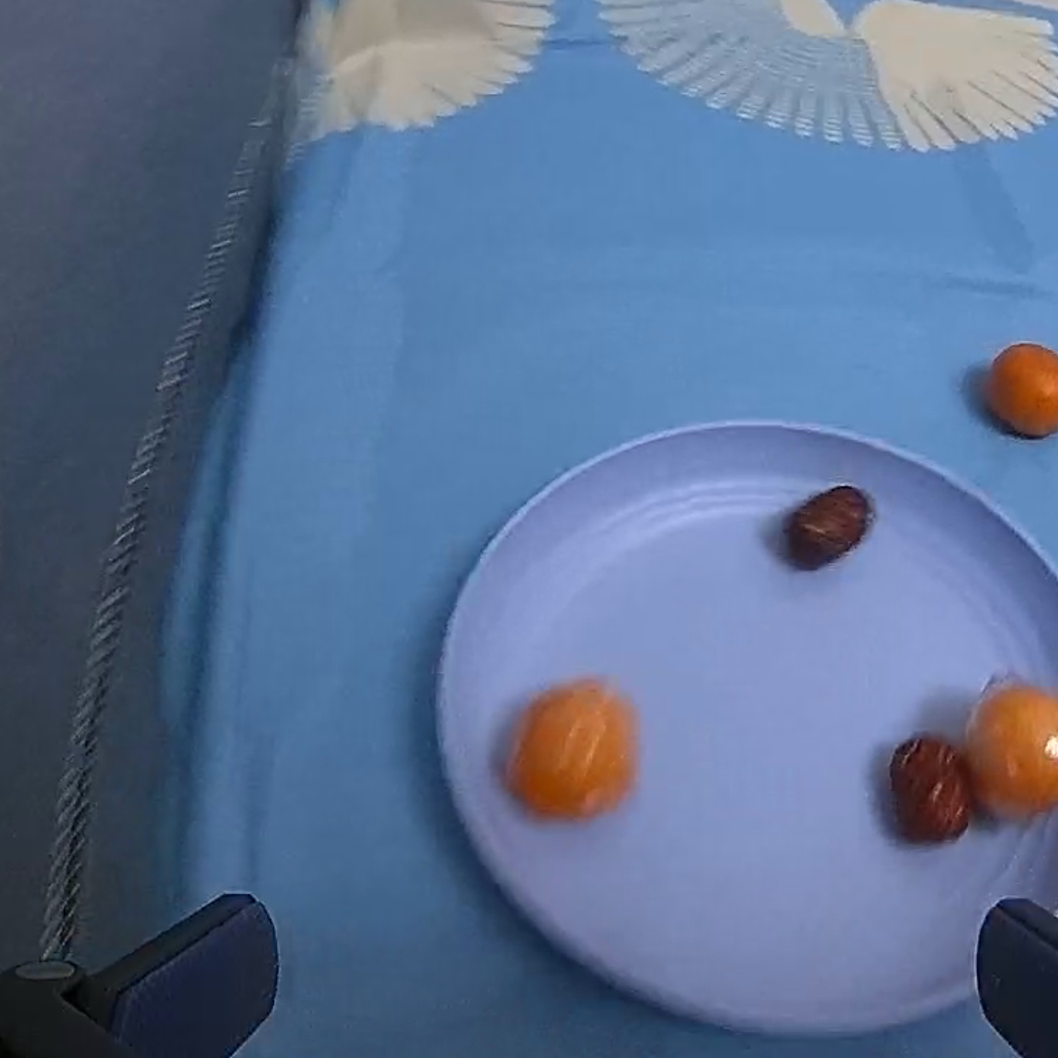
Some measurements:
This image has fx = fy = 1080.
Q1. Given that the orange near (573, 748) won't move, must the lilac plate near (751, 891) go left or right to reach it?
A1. left

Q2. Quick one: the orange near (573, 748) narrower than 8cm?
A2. yes

